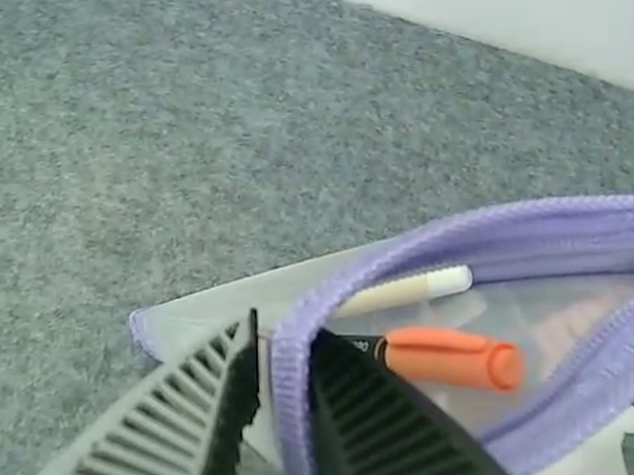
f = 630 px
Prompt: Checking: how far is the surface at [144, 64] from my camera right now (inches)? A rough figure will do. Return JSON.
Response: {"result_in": 15}

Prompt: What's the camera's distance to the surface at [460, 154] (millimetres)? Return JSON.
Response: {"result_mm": 391}

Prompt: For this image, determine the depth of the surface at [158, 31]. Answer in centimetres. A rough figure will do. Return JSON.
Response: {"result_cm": 38}

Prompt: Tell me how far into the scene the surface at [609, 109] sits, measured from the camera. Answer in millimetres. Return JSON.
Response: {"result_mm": 436}

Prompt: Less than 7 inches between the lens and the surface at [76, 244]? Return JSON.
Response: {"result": false}

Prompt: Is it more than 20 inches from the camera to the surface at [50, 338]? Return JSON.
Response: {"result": false}

